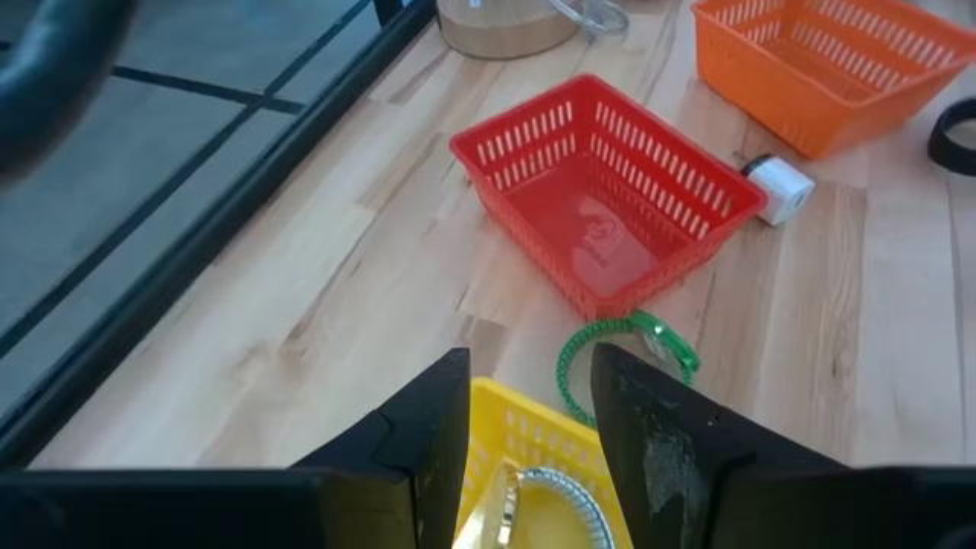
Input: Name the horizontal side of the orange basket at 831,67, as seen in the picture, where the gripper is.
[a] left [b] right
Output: a
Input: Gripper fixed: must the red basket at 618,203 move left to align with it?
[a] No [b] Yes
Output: b
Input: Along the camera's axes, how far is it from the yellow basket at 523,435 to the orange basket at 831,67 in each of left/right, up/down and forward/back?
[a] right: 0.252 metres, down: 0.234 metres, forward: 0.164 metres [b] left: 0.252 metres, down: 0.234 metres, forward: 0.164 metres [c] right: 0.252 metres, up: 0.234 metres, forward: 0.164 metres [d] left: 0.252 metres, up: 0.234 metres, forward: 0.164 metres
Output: c
